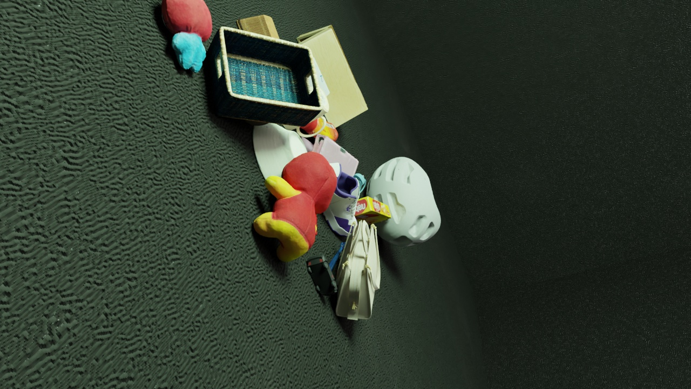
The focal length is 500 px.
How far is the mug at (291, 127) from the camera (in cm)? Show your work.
Edge pixels: (285, 128), (328, 88)
Actual size ≈ 13.5 cm
Apparent size = √((328 - 285)² + (128 - 88)²) = 59 px
Depth = focal length · actual size / apparent size = 500 · 13.5 / 59 = 114.4 cm
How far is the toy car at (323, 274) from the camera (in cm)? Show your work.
Edge pixels: (313, 257), (330, 295)
Actual size ≈ 8.7 cm
Apparent size = √((330 - 313)² + (295 - 257)²) = 42 px
Depth = focal length · actual size / apparent size = 500 · 8.7 / 42 = 103.6 cm
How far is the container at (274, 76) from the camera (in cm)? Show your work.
Edge pixels: (211, 96), (326, 96)
Actual size ≈ 20.9 cm
Apparent size = 326 - 211 = 115 px
Depth = focal length · actual size / apparent size = 500 · 20.9 / 115 = 90.9 cm
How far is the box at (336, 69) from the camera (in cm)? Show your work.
Edge pixels: (314, 30), (350, 120)
Actual size ≈ 27.5 cm
Apparent size = √((350 - 314)² + (120 - 30)²) = 97 px
Depth = focal length · actual size / apparent size = 500 · 27.5 / 97 = 141.8 cm
